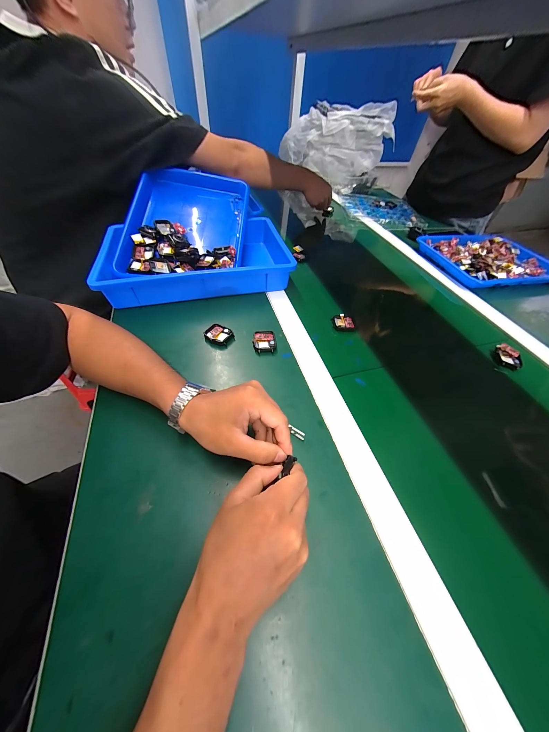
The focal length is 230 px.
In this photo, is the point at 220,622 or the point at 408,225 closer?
the point at 220,622

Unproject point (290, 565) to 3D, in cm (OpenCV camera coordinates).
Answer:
(1.2, 14.8, 17.2)

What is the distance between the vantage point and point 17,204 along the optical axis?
1.820ft

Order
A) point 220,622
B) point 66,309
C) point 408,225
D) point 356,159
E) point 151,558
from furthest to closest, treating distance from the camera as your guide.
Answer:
point 356,159 → point 408,225 → point 66,309 → point 151,558 → point 220,622

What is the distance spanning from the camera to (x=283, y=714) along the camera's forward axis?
0.565 ft

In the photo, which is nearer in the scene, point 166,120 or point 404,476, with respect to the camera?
point 404,476

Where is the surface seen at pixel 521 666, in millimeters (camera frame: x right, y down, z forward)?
(236, 287, 223)

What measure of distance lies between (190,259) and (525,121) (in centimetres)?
92.4

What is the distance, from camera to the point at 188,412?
245 mm

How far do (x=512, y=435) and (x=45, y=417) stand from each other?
1.688 meters

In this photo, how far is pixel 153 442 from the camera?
0.285 metres

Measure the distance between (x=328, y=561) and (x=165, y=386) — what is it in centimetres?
24.5

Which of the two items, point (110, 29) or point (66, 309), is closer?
point (66, 309)

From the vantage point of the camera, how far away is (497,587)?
25.5 centimetres

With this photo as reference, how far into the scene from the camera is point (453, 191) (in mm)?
776

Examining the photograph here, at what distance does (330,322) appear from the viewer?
1.467 ft

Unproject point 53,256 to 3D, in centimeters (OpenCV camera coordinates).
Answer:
(-59.3, -29.5, 62.2)

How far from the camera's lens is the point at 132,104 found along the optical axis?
0.487 meters

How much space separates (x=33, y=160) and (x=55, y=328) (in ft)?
1.753

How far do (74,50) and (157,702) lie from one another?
915 mm

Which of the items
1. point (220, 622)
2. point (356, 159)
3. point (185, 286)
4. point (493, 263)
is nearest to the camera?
point (220, 622)

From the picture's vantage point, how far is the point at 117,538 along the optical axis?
8.96 inches

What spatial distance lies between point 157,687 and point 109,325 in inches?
13.69
